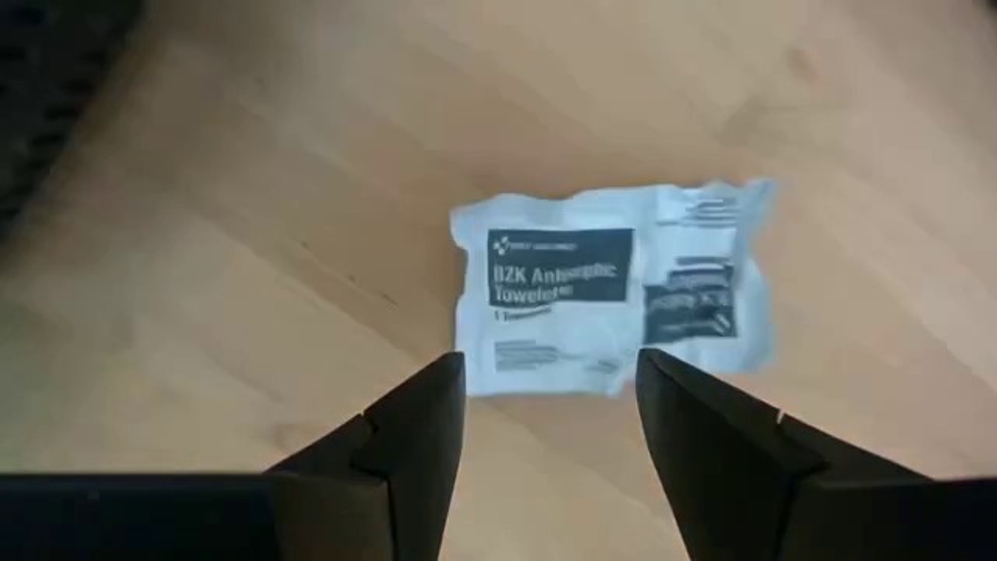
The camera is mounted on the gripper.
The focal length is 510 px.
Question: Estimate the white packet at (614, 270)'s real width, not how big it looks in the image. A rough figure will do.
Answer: about 6 cm

